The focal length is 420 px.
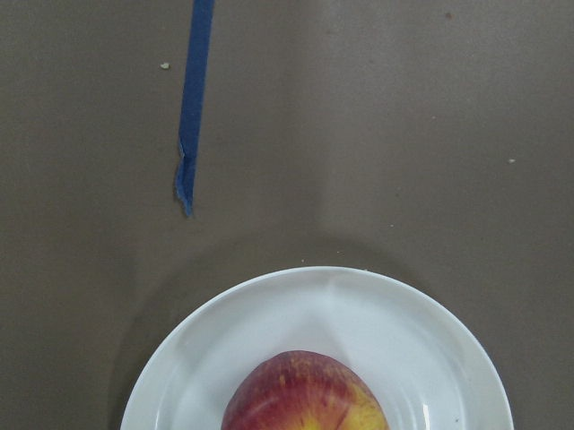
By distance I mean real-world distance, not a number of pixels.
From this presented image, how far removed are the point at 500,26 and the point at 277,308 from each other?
0.591 feet

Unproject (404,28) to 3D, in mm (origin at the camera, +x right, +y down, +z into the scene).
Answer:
(58, -94, 207)

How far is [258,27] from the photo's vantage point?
203 millimetres

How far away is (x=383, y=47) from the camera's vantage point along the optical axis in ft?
0.678

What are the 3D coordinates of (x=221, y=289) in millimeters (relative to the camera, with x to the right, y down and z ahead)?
(-33, 36, 208)

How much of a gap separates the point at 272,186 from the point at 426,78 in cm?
9.4

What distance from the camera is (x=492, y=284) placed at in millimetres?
215

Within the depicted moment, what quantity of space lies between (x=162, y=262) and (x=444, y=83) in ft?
0.546

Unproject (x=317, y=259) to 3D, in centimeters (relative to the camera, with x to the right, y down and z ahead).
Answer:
(1.5, 2.1, 21.0)

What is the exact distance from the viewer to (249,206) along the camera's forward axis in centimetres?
20.7

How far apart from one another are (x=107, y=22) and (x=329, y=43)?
107 mm

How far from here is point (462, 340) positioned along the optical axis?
202 millimetres

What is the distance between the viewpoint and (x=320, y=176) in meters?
0.208

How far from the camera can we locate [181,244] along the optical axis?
20.6 cm

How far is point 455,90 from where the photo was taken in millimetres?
210

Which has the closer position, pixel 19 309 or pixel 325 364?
pixel 325 364

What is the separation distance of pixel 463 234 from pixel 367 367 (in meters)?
0.083

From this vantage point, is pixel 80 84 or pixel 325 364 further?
pixel 80 84

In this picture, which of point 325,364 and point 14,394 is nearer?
point 325,364

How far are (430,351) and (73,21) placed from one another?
0.237m

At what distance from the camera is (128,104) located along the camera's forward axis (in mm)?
201
